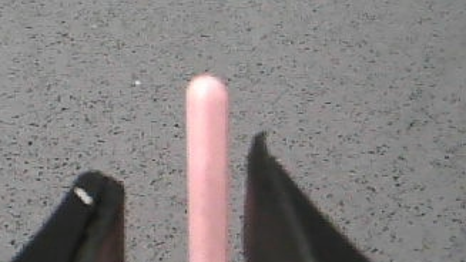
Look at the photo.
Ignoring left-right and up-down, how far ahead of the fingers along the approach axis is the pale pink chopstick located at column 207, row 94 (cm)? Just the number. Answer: 2.9
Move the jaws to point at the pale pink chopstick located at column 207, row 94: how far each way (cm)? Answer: right 0.5, then up 0.9
